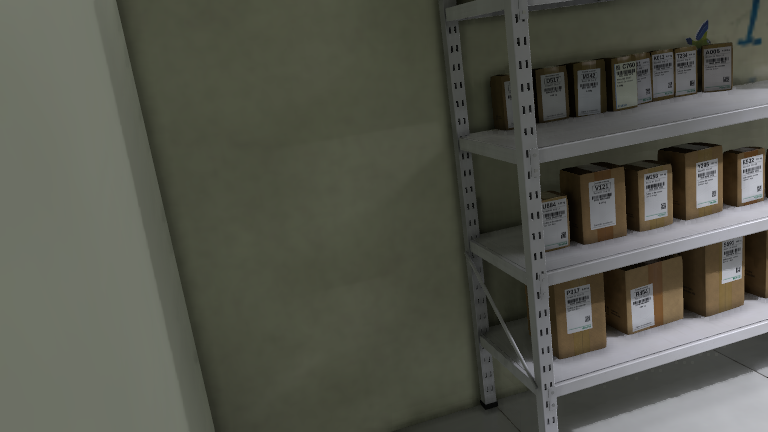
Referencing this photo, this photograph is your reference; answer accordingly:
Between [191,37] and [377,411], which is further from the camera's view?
[377,411]

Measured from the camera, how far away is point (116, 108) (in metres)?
1.069

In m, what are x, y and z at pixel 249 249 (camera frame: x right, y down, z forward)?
(-0.366, 0.091, 1.719)

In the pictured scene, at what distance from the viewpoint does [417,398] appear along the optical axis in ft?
6.462

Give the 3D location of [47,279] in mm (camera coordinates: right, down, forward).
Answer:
(-241, 45, 452)

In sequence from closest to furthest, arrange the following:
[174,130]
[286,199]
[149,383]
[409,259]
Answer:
[149,383], [174,130], [286,199], [409,259]

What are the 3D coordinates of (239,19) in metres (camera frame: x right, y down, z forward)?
(-0.364, -0.495, 1.591)

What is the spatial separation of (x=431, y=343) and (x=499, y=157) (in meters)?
0.670

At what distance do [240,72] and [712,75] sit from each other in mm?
1447

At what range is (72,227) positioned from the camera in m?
0.563

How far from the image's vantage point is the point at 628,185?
173.2cm

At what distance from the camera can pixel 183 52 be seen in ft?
5.147

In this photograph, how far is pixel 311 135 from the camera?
1.704 m

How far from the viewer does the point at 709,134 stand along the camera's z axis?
209.0 cm

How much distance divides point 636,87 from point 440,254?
30.04 inches

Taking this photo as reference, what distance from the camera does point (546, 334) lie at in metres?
1.569

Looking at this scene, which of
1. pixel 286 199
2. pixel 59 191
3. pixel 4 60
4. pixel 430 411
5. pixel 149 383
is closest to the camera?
pixel 4 60

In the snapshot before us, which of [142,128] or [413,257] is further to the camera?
[413,257]

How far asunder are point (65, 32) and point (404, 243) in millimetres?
1231

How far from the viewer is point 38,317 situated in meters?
0.413

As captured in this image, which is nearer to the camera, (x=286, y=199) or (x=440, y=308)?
(x=286, y=199)

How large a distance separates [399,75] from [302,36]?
284 millimetres

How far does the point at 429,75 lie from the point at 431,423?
1065mm
